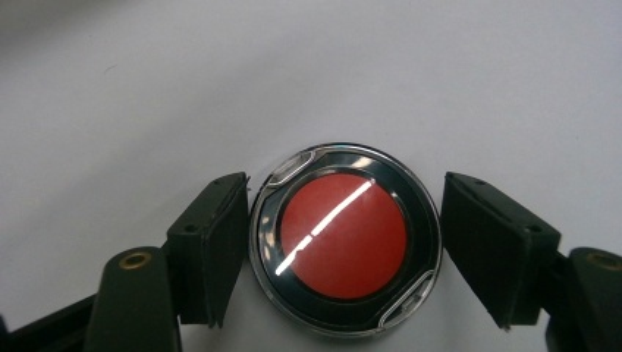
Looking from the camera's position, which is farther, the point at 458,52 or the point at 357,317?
the point at 458,52

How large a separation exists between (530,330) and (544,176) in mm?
61

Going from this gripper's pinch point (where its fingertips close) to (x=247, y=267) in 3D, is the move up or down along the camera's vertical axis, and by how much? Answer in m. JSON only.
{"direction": "down", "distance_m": 0.018}

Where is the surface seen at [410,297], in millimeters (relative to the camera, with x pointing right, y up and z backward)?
(26, -31, -83)

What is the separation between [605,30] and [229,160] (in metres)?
0.186

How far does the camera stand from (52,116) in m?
0.123

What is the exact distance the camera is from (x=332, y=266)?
0.084 metres

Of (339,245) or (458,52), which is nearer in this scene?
(339,245)

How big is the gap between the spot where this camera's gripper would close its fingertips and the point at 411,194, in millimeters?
29

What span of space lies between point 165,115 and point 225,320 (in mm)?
80

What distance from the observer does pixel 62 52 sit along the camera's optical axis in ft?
0.444

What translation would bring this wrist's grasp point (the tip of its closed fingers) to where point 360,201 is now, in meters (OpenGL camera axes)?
(0.004, 0.000, 0.023)

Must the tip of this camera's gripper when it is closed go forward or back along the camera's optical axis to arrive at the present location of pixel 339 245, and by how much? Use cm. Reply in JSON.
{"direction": "back", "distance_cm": 2.7}

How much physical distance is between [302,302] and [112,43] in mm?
137

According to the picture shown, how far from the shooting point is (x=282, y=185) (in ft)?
0.301

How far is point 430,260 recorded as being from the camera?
0.085 meters

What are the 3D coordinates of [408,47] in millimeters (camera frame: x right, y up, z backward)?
(44, 58, -143)

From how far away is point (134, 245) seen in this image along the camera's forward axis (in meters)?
0.106

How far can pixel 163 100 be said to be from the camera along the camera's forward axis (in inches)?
5.04

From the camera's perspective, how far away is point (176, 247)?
0.063 meters

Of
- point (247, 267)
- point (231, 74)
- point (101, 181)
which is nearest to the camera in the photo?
point (247, 267)

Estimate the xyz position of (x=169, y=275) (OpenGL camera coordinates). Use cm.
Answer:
(-2.9, -2.0, -6.4)

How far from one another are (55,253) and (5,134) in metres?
0.054

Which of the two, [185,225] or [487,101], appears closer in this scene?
[185,225]

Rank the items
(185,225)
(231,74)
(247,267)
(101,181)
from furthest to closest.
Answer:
(231,74) → (101,181) → (247,267) → (185,225)

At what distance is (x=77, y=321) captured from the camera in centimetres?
6.0
